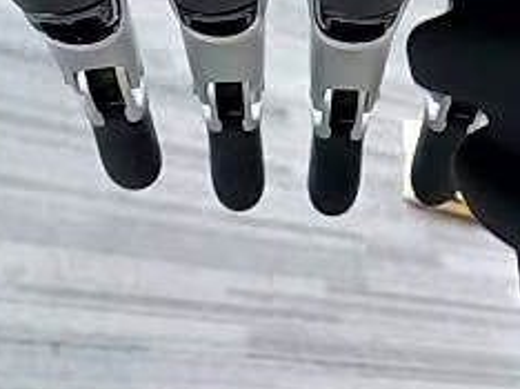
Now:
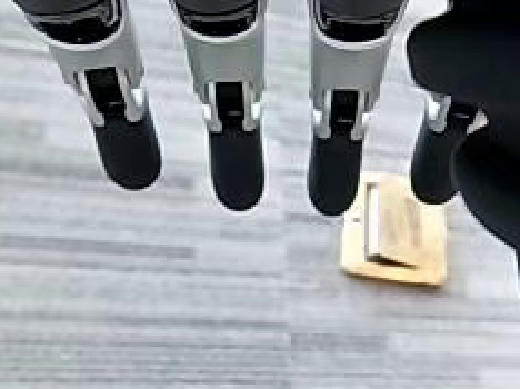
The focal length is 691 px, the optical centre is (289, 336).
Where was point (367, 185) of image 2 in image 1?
hidden
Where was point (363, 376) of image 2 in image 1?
[424, 287]
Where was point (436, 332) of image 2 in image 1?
[479, 258]
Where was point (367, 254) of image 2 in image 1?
hidden
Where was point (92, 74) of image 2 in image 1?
on the gripper
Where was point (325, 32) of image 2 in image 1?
on the gripper
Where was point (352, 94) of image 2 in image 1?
on the gripper
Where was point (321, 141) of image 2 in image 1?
on the gripper
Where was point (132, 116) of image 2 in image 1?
on the gripper
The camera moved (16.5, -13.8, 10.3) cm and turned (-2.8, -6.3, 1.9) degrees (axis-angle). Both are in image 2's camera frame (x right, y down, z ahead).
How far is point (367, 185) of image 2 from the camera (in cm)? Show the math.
Match in image 1: hidden, so can't triangulate
Depth ≈ 69.6 cm
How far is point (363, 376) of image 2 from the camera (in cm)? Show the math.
Match in image 1: (424, 287)
Lens distortion: small
With the camera's turn undone = (424, 287) rotated by (2.8, 6.3, -1.9) degrees = (503, 245)
Disparity in x = 503 - 363 = 140 px
Pixels from centre = 503 - 289 = 214 px
Depth = (focal length × move right - pixels from centre × move ahead) / disparity = (691 × 16.5 - 214 × 10.3) / 140 = (11401.5 - 2204.2) / 140 = 9197.3 / 140 = 65.7 cm
